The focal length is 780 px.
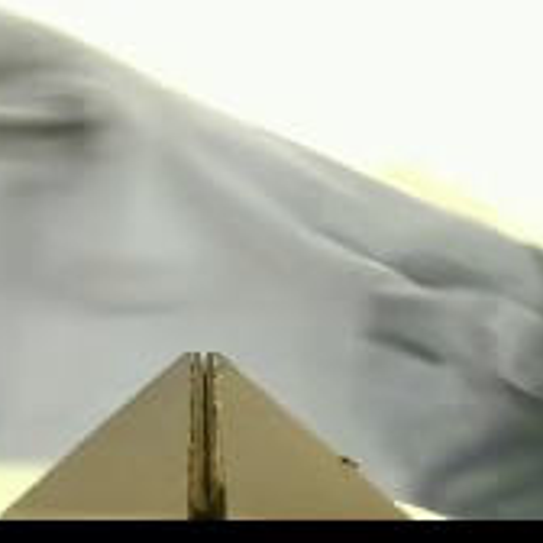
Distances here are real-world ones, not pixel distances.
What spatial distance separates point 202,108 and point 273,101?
36mm

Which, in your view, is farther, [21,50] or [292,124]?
[292,124]

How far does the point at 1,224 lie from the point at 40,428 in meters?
0.09

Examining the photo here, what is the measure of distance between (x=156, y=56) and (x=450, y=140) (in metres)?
0.17

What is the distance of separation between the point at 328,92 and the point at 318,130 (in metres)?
0.02

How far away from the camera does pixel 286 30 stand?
351 mm

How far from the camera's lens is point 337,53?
36.9 cm

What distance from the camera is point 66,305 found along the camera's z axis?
0.32 metres

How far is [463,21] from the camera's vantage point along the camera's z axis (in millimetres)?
405

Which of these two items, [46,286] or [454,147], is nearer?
[46,286]

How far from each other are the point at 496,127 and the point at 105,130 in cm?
22.6

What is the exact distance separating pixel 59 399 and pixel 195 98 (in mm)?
143

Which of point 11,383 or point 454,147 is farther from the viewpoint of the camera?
point 454,147

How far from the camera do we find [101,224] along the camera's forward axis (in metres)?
0.32

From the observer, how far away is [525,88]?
0.44m

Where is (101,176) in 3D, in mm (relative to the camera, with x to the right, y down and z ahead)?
(-71, -40, 319)

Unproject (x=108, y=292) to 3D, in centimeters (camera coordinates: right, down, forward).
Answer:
(-7.0, 0.9, 33.1)

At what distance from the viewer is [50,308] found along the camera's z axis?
31.9 centimetres

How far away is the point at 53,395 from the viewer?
1.076 ft

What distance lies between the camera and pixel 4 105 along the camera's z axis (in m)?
0.29

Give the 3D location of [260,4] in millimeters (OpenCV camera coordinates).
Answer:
(-5, -117, 340)
